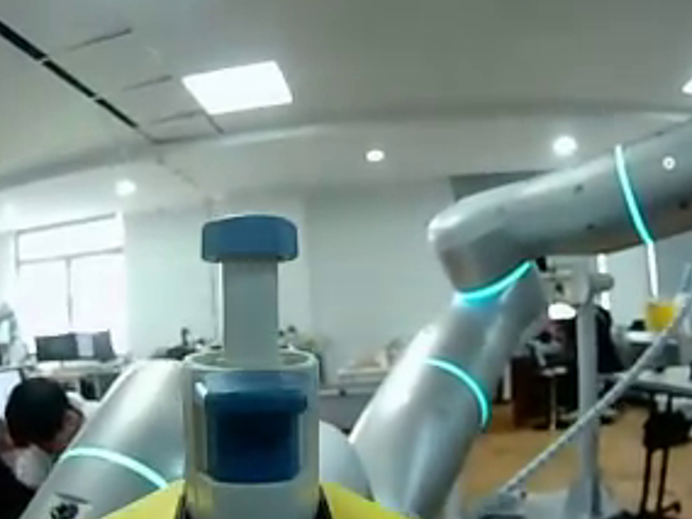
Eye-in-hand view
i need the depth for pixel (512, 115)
3.867 m

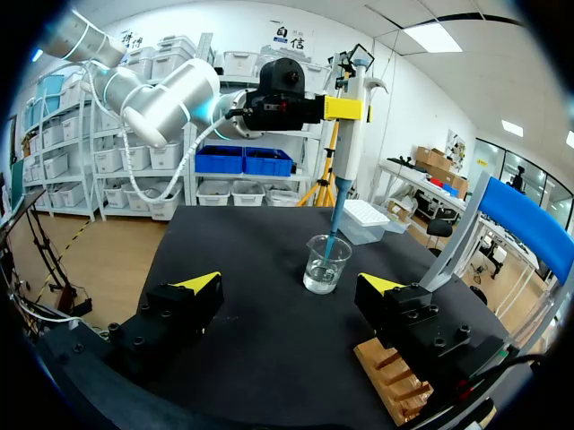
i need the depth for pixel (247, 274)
0.306 m

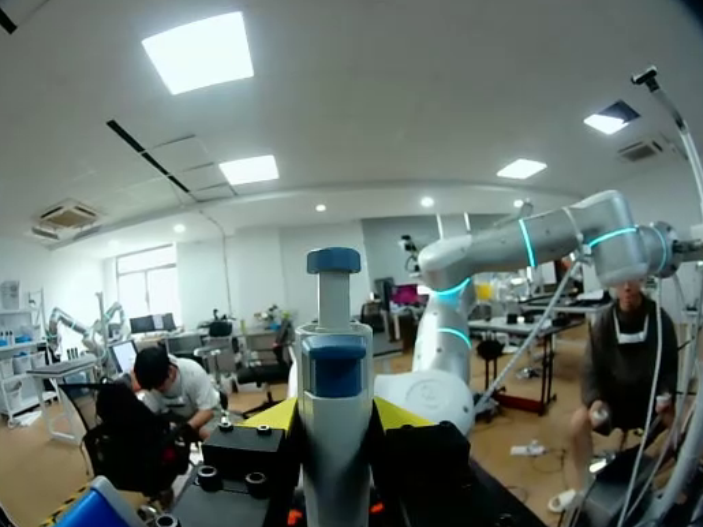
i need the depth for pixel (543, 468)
1.103 m

